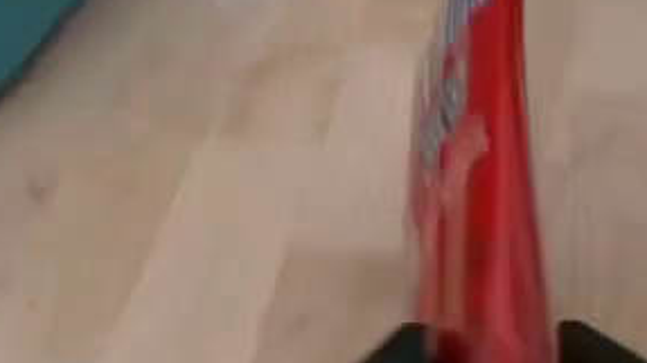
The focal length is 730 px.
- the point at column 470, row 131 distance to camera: 0.121 metres
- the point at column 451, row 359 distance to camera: 0.100 metres
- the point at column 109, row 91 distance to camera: 0.324 metres
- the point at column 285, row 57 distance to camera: 0.327 metres
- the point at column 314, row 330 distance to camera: 0.223 metres
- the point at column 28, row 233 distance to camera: 0.270 metres
